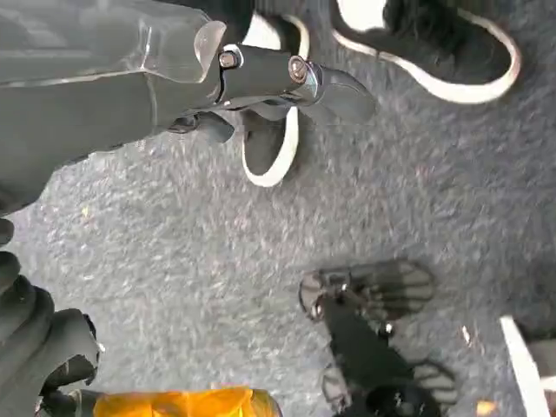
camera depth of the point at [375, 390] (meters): 0.308
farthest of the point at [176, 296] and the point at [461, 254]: point at [176, 296]
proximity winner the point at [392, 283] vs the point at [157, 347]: point at [392, 283]
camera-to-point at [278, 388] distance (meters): 0.786
